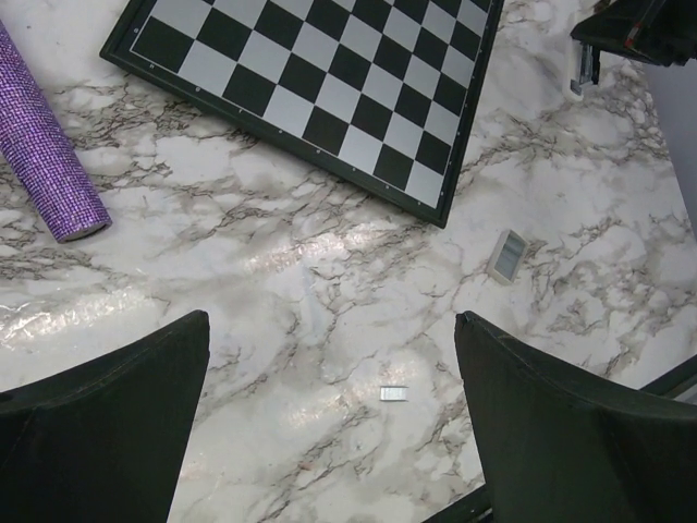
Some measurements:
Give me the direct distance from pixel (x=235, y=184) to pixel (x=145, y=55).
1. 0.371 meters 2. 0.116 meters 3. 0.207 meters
2
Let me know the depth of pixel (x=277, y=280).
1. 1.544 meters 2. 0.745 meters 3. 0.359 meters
3
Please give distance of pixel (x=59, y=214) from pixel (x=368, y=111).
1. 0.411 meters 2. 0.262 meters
2
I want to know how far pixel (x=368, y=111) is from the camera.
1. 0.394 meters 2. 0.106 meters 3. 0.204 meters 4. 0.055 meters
1
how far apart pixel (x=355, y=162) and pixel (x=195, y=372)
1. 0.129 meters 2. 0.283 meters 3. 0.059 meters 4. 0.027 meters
2
